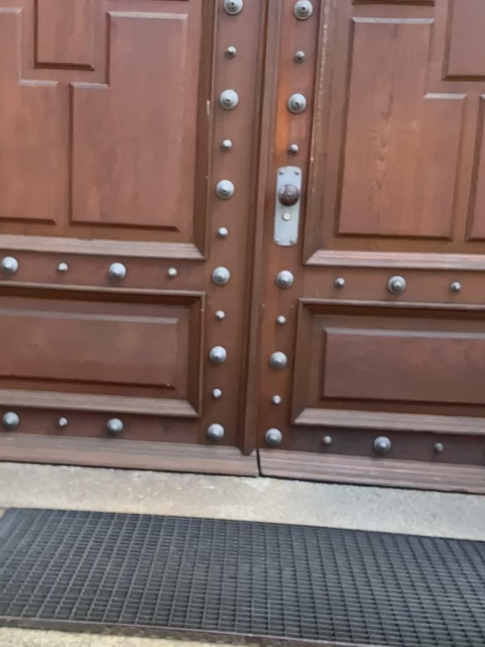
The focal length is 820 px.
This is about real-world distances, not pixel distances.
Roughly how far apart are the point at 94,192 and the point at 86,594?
58.7 inches

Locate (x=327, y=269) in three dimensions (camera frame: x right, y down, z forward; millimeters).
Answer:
(308, -196, 3016)

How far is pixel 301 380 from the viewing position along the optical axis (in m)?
3.08

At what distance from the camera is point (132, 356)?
3082 mm

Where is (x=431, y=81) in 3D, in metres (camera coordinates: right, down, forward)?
(0.65, -0.83, 2.92)

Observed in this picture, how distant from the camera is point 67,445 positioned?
3069 mm

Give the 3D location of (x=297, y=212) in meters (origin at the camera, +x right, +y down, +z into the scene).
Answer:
(0.20, -0.40, 2.99)

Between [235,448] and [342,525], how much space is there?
615 millimetres

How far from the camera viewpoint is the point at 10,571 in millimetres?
2157

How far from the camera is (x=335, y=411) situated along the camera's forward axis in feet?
10.1

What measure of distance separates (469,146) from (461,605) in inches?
62.4

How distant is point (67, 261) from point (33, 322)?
0.27 m

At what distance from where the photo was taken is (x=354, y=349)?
3062 millimetres

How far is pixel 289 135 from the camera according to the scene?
2.95 meters

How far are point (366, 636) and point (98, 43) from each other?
2.13 meters

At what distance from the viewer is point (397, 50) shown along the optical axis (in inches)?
115

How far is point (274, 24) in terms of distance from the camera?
9.45ft
